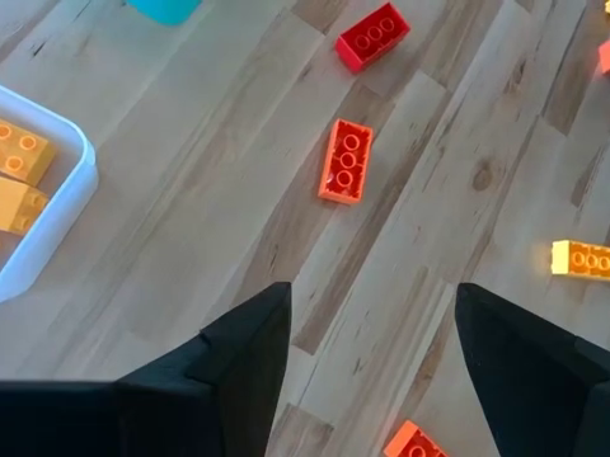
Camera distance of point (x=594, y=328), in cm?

38.7 cm

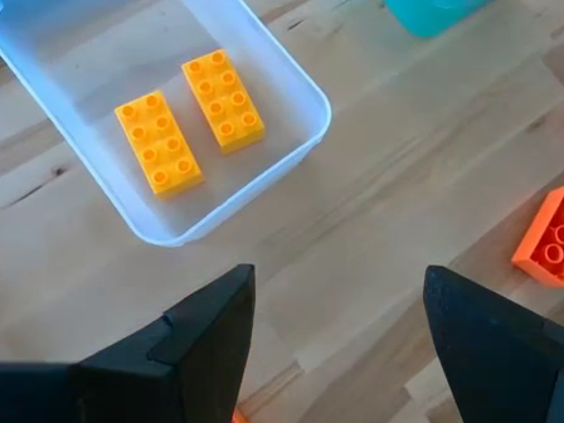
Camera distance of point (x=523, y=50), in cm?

31.9 cm

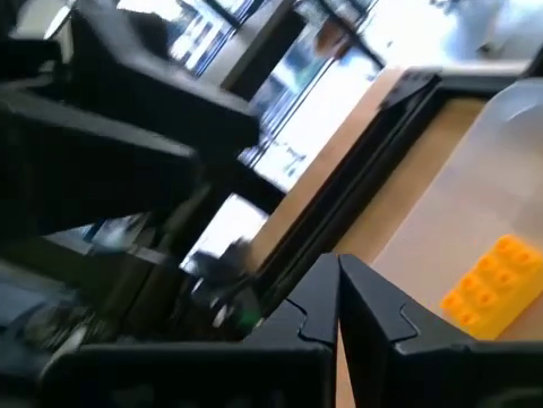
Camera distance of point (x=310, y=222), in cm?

43.1 cm

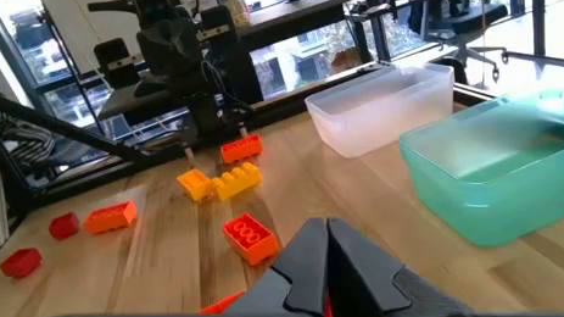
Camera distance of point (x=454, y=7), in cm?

317.3 cm

